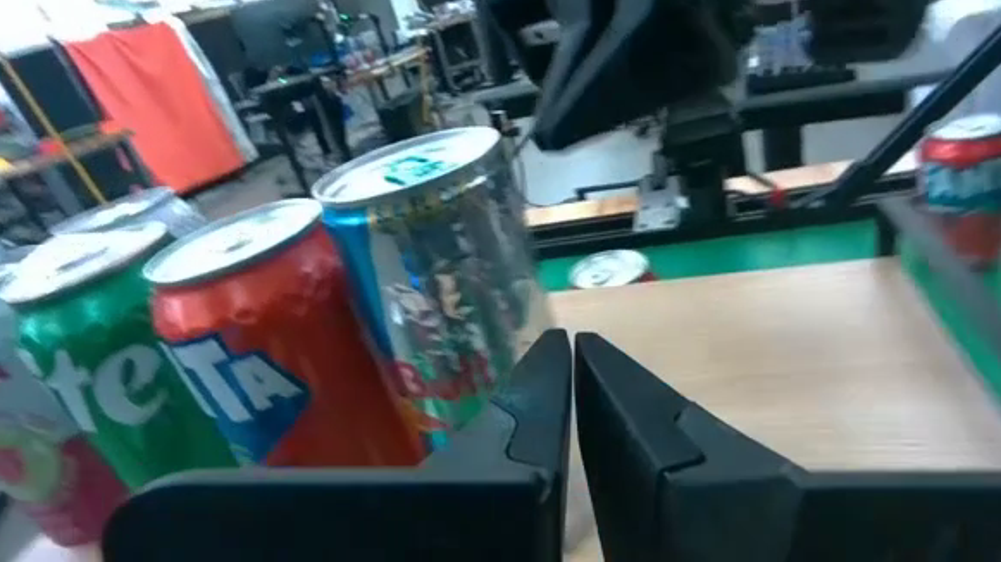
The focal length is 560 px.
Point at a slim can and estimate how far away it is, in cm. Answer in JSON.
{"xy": [421, 200], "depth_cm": 13.4}
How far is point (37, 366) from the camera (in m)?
0.180
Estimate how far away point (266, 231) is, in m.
0.170
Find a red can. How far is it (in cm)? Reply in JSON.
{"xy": [969, 149], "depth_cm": 44.1}
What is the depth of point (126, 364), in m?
0.183
